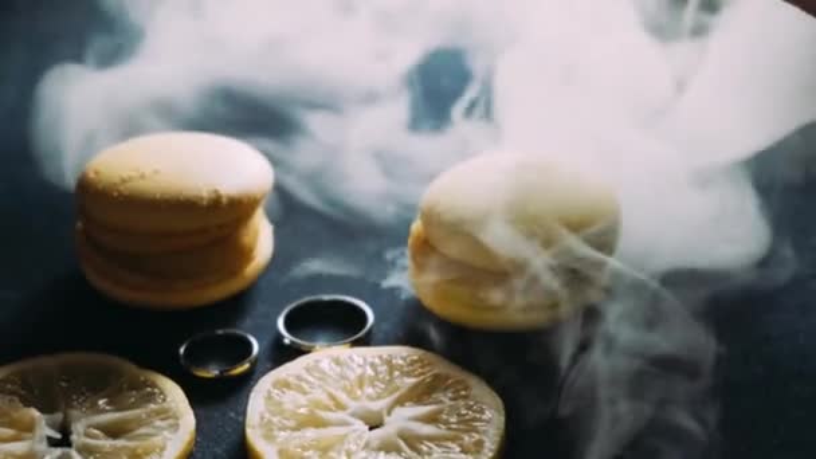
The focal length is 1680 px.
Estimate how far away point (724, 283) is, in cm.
38.9
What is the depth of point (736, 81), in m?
0.450
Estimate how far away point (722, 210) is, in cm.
40.8
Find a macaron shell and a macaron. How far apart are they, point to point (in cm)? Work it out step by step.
Macaron shell: pixel (173, 287), depth: about 38.1 cm
Macaron: pixel (513, 242), depth: about 36.8 cm
Gap across the image: about 7.7 cm
Depth gap = 38.1 - 36.8 = 1.3 cm
Straight-line distance = sqrt(gap across the image^2 + depth gap^2) = sqrt(7.7^2 + 1.3^2) = 7.8 cm
